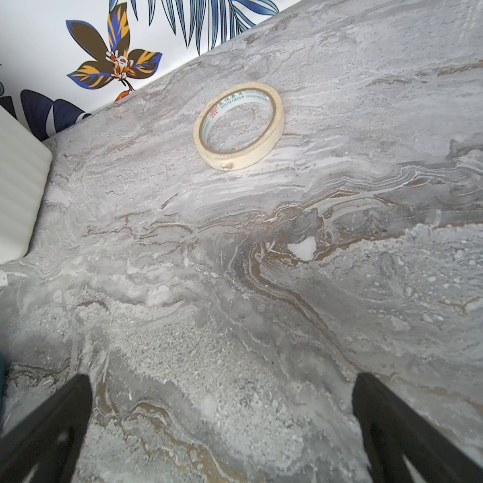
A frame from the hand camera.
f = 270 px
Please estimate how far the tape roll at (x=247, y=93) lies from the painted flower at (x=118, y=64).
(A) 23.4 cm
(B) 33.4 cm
(A)
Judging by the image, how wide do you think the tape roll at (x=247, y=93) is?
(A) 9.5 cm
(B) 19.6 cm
(A)
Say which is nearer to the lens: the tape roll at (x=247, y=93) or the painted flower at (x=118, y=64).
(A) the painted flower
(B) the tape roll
(B)
